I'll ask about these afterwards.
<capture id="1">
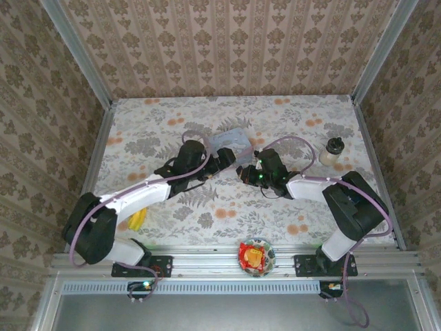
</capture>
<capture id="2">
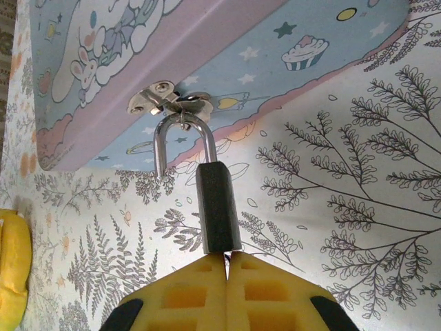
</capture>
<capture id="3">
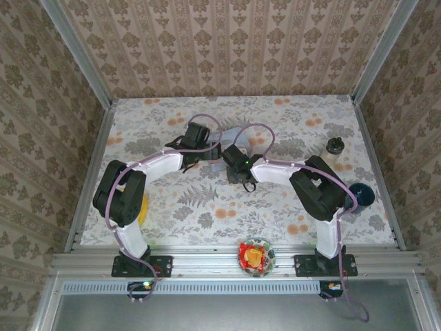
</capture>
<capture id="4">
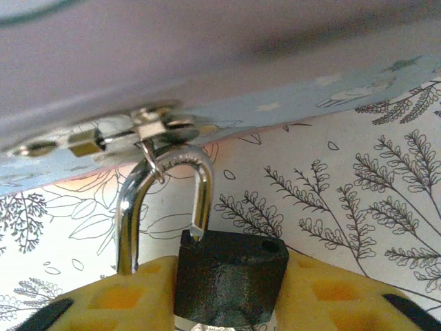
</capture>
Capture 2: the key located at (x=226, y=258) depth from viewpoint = 88 millimetres
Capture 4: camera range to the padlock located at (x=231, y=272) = 78 millimetres
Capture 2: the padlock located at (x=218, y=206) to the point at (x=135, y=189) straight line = 140 millimetres
